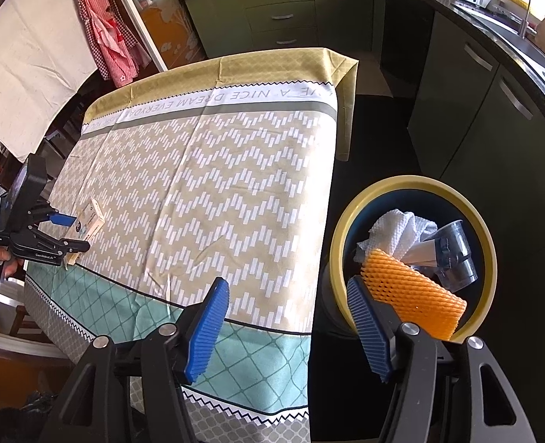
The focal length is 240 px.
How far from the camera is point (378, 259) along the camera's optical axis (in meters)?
0.262

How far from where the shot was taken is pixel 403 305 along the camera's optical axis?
22.4cm

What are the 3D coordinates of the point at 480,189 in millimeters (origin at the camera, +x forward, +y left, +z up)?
(469, -566, 91)

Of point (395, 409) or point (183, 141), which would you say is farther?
point (183, 141)

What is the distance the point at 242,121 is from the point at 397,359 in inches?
12.79

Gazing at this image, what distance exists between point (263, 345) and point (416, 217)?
0.250 metres

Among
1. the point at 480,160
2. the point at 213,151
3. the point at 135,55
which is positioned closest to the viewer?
the point at 213,151

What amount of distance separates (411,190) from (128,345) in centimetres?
33.8

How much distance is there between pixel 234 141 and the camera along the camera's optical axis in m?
0.301

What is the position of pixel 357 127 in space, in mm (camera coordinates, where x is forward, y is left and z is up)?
(1119, -433, 488)

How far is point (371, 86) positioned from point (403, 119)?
1.236 feet

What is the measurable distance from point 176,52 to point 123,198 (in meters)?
1.426

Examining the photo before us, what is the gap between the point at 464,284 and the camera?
0.220 metres

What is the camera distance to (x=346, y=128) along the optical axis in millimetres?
502

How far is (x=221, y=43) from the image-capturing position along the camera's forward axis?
56.03 inches

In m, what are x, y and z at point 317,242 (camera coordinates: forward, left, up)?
(0.244, -0.046, -0.022)

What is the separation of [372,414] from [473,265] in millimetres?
751

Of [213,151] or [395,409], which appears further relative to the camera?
[213,151]

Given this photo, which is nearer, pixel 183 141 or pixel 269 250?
pixel 269 250

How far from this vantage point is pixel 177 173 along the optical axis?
29.7 centimetres

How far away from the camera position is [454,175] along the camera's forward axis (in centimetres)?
60.8

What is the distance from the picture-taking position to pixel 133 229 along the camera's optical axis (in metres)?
0.278

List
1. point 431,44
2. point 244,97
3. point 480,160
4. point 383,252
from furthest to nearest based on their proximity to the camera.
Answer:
point 431,44
point 480,160
point 244,97
point 383,252
